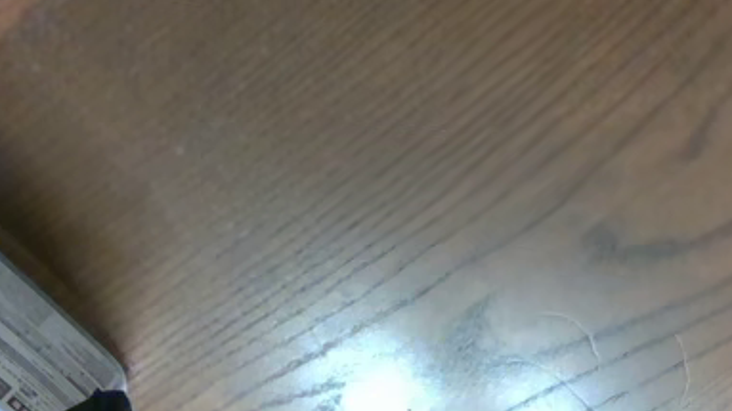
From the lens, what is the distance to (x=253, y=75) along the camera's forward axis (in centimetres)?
23.5

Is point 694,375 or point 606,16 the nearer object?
point 606,16

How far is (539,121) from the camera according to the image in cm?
23.6

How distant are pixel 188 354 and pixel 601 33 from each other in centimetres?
20.8

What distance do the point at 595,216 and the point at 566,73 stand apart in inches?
2.34

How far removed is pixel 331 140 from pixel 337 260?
0.048m

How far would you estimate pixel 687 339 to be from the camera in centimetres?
25.7

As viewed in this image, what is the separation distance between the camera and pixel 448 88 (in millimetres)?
234

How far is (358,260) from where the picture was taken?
0.825 feet

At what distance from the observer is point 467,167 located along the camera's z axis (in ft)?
0.791

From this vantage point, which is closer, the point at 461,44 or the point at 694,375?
the point at 461,44

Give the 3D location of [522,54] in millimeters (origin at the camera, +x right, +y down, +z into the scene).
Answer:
(60, -57, 230)

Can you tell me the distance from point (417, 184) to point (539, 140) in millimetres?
51

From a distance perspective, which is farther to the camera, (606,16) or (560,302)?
(560,302)

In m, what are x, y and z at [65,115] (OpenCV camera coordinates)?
(-0.108, -0.033, 0.240)

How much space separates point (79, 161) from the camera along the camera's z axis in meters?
0.244

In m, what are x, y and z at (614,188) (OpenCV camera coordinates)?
(0.101, -0.007, 0.242)

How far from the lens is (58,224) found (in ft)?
0.822

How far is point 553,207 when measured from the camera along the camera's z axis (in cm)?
24.4

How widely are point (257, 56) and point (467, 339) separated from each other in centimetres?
14.1

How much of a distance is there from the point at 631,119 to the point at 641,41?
3.0 centimetres
